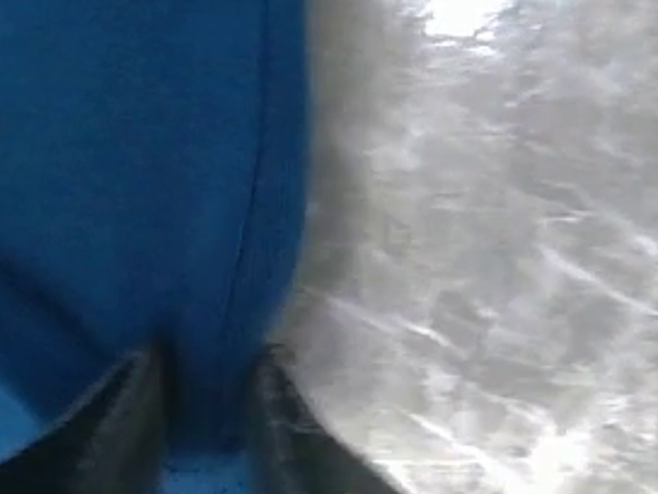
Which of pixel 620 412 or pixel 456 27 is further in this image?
pixel 620 412

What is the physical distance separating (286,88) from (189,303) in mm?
37

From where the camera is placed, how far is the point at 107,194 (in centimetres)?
12.8

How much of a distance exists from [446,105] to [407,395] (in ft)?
0.173

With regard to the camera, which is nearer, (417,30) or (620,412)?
(417,30)

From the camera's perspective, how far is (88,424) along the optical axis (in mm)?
104

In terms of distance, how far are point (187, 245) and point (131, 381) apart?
0.021m

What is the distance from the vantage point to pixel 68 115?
0.121 metres

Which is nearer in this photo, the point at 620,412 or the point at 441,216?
the point at 441,216

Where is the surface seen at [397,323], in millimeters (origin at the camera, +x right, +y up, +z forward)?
(10, -12, 147)

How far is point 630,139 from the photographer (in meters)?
0.129

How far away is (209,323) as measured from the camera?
0.460 feet

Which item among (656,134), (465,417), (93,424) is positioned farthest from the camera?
(465,417)

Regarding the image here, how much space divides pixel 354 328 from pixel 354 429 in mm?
23

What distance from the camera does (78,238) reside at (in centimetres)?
13.1

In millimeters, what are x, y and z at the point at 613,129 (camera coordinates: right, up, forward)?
(37, 15, 128)

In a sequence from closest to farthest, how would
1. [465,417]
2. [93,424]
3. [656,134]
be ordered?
[93,424]
[656,134]
[465,417]

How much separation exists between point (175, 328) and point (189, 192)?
0.93 inches

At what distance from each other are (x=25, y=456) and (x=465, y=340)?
0.076 metres

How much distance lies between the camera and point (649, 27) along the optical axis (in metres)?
0.120

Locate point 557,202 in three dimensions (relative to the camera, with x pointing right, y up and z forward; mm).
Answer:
(31, 6, 134)

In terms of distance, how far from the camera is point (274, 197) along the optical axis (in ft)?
0.424

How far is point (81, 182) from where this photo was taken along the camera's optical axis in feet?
0.416
